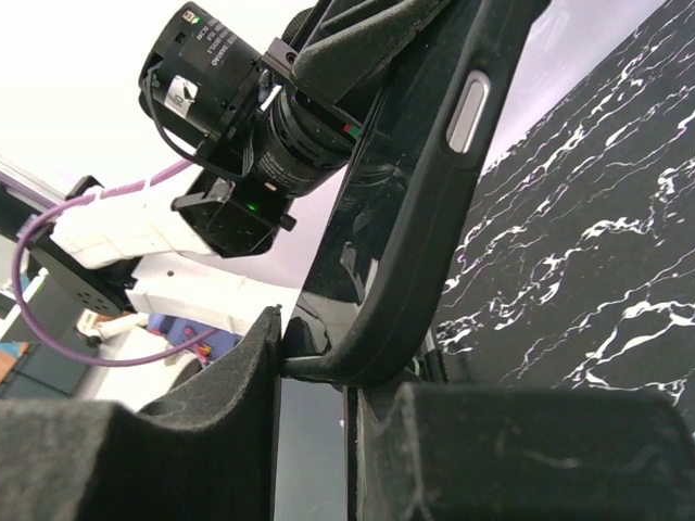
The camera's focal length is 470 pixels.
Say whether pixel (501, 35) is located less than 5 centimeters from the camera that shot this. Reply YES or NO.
NO
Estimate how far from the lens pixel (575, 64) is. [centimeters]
Looking through the camera, pixel (575, 64) is about 62.9 centimeters away.
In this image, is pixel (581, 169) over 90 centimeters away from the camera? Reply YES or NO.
NO
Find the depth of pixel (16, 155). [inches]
From where the picture was taken, pixel (16, 155) is about 26.8 inches away.
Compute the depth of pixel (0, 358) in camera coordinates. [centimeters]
Pixel (0, 358) appears at a camera distance of 223.5 centimeters.
